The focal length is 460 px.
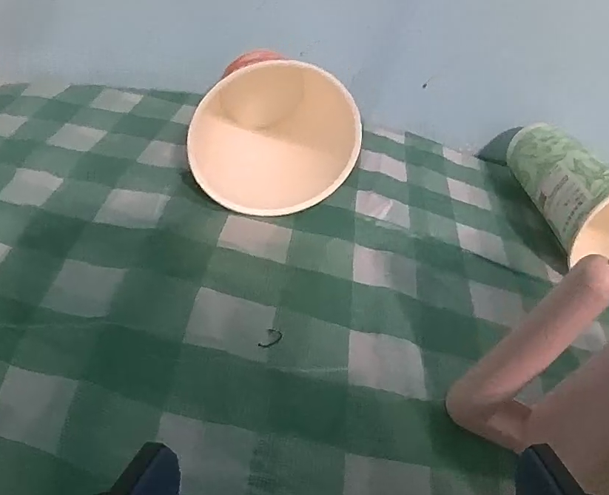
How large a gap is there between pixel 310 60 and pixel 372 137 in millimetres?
80

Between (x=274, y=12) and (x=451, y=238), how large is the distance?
0.211 meters

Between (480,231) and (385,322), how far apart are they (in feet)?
0.410

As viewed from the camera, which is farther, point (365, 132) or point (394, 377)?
point (365, 132)

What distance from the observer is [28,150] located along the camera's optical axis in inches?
10.05

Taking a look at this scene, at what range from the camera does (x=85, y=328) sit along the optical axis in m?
0.173

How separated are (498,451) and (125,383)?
0.159m

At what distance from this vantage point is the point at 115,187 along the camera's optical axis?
24.3cm

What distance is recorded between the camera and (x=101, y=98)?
320 mm

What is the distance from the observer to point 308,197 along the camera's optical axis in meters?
0.253

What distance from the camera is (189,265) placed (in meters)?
0.211

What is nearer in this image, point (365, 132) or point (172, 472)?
point (172, 472)

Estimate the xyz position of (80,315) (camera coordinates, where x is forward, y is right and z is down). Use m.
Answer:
(0.177, -0.096, 0.026)

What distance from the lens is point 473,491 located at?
154 millimetres

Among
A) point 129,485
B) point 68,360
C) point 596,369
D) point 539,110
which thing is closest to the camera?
point 129,485

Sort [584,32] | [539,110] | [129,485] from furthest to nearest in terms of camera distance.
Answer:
[539,110] > [584,32] > [129,485]

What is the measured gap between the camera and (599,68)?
1.039ft

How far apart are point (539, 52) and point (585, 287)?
28.1 cm

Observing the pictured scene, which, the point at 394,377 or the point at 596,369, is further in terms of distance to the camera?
the point at 394,377

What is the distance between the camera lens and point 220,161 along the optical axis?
0.249m

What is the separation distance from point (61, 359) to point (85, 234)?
0.243 feet

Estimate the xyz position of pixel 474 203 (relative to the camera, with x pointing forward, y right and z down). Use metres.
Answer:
(0.321, 0.125, -0.036)

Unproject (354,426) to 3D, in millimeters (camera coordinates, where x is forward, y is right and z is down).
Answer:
(167, 19, 70)
